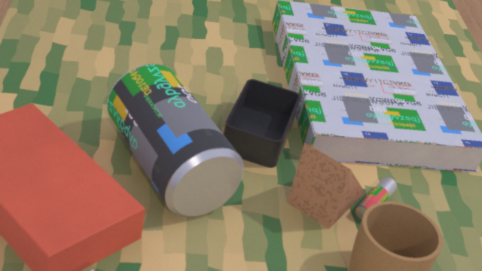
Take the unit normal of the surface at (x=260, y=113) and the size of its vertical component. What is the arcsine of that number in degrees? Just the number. 90
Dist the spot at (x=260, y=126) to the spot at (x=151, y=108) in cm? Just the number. 14
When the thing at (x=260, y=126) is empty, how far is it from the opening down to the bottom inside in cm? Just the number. 3
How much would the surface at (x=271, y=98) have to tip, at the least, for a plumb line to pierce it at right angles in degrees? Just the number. 90
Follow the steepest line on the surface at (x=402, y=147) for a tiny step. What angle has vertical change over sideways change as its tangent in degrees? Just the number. 90
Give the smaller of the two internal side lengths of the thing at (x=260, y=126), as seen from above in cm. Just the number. 5
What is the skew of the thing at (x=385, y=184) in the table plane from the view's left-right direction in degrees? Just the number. 55
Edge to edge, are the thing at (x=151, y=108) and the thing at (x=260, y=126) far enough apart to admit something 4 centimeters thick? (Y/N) N
